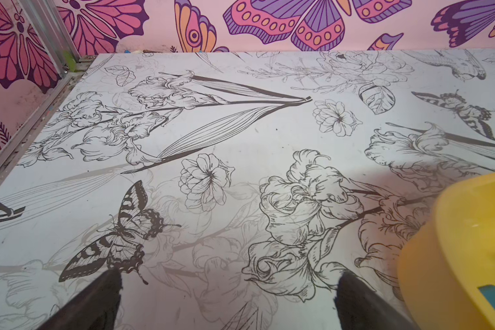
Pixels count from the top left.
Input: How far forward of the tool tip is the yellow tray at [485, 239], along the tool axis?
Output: Approximately 6.3 cm
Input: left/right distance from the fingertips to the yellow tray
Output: 19.7 cm to the right
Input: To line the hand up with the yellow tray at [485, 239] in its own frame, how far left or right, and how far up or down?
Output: 19.7 cm to the right, 4.1 cm down
